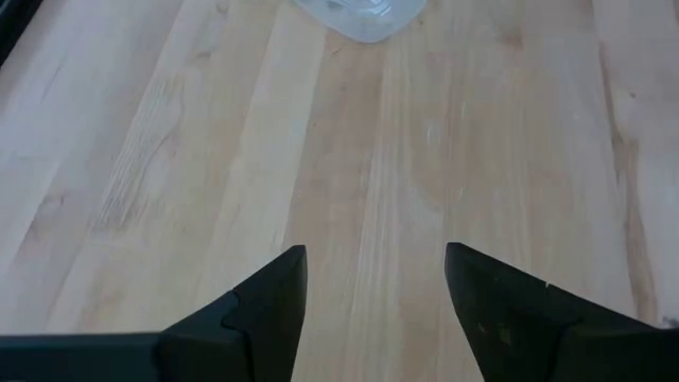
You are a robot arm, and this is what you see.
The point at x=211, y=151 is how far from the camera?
Along the camera's viewing axis, the point at x=211, y=151 is 239 mm out.

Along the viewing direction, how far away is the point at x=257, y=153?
Along the camera's viewing axis, the point at x=257, y=153 is 233 mm out.

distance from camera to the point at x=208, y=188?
In camera coordinates, the point at x=208, y=188 has a depth of 228 mm.

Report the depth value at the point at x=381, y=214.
The depth of the point at x=381, y=214 is 203 mm.

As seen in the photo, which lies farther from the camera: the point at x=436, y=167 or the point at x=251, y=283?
Of the point at x=436, y=167 and the point at x=251, y=283, the one with the larger depth is the point at x=436, y=167.

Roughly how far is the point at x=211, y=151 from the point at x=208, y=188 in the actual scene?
The point at x=211, y=151 and the point at x=208, y=188 are 28 mm apart.

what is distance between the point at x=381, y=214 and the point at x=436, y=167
The point at x=381, y=214 and the point at x=436, y=167 are 45 mm apart.

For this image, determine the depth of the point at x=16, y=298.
The point at x=16, y=298 has a depth from the camera of 218 mm.

